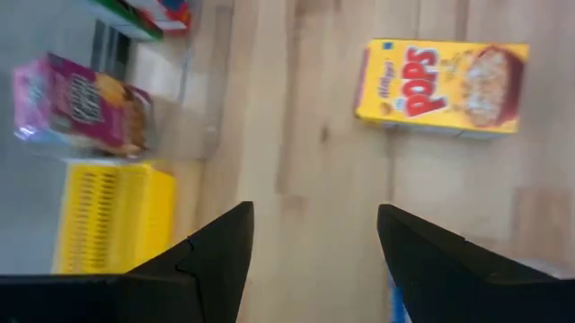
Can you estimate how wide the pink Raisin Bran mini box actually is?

Approx. 0.071 metres

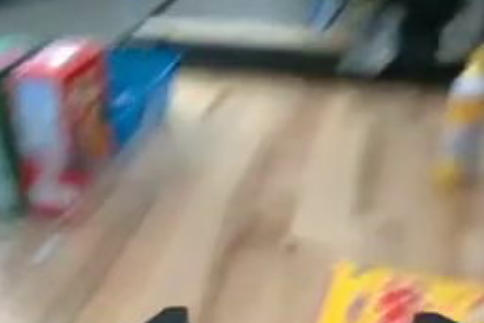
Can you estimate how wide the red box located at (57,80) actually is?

Approx. 0.075 metres

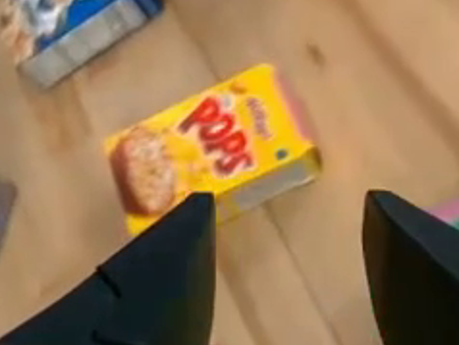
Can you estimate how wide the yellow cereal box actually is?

Approx. 0.081 metres

